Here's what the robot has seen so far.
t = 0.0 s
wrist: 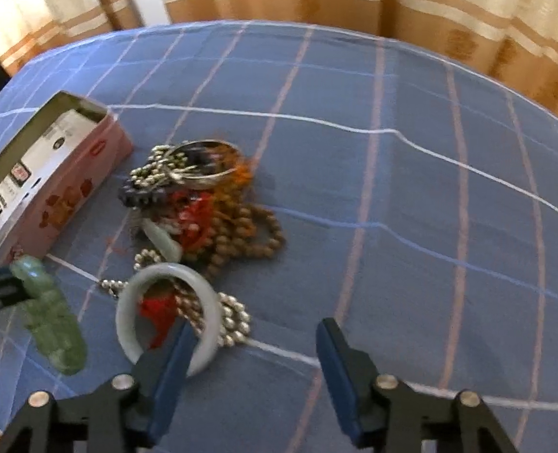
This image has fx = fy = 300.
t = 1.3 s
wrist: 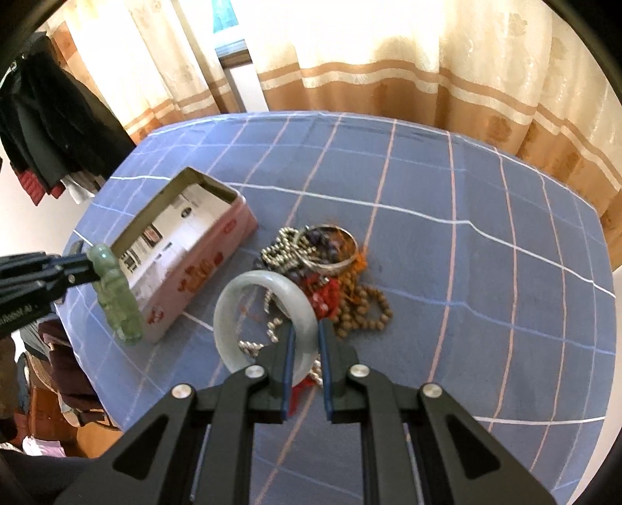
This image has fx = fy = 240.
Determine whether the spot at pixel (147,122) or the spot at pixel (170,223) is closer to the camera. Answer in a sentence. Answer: The spot at pixel (170,223) is closest.
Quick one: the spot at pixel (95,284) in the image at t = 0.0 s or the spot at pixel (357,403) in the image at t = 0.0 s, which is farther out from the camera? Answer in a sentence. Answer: The spot at pixel (95,284) in the image at t = 0.0 s is further.
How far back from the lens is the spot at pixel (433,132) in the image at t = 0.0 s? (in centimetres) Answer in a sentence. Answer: It's about 23.8 centimetres away.
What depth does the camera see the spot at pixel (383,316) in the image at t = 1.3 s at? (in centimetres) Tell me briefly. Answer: Roughly 18.8 centimetres.
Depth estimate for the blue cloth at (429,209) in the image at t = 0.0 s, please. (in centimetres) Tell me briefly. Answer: Roughly 20.4 centimetres from the viewpoint.
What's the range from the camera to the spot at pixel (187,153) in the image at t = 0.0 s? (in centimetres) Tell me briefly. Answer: Close to 22.6 centimetres.
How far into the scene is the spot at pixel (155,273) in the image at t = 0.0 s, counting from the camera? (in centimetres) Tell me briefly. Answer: 17.3 centimetres from the camera.
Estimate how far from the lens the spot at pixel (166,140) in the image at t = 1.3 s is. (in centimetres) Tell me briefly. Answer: Approximately 46.6 centimetres.
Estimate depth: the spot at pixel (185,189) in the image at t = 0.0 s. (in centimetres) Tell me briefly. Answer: 18.7 centimetres from the camera.
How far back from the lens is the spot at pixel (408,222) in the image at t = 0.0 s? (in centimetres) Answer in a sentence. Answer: It's about 20.0 centimetres away.
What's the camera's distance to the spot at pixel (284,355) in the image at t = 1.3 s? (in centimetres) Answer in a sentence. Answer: I'd estimate 8.7 centimetres.
